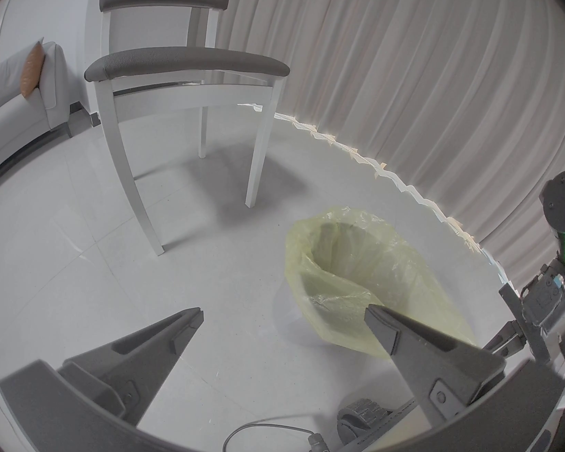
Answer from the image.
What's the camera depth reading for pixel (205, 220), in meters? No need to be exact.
0.54
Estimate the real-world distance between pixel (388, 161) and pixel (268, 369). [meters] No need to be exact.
1.40
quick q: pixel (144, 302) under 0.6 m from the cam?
Yes
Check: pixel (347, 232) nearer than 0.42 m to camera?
Yes
